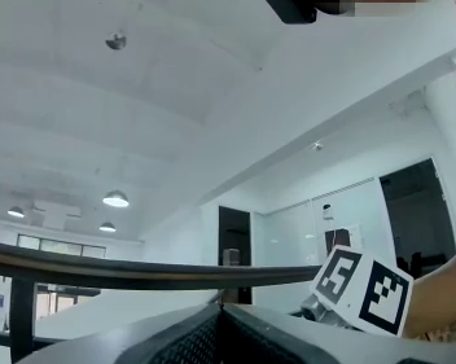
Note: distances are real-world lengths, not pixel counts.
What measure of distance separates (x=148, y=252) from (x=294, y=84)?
7046 millimetres

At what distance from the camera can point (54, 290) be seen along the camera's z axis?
5143 mm

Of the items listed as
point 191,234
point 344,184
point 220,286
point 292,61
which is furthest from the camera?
point 191,234

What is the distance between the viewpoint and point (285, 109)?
239.5cm

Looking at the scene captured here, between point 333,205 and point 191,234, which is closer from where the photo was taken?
point 333,205

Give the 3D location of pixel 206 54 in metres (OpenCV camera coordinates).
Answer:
(-0.326, -2.065, 2.954)

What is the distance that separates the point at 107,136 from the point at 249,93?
3438 mm

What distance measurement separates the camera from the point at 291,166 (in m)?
5.01

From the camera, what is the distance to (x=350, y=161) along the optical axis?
3.78m

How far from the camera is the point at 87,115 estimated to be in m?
3.69

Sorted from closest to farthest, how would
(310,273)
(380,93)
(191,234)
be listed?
(310,273), (380,93), (191,234)

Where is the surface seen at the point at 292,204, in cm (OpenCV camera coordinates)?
(158.8, 52.0, 469.5)

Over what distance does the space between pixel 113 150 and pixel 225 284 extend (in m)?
5.29

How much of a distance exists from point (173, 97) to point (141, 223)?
5.43 m

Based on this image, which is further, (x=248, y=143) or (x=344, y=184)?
(x=344, y=184)

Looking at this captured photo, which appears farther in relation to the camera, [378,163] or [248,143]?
[378,163]

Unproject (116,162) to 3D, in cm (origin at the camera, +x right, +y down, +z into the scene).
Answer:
(-314.7, -62.9, 517.5)

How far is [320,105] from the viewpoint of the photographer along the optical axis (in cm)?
196.5

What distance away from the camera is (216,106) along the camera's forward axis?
3957 millimetres

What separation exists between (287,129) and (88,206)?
7.47 m

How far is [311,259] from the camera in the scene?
3.85 metres

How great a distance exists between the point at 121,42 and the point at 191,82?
1.73 meters

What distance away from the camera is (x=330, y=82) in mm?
1919
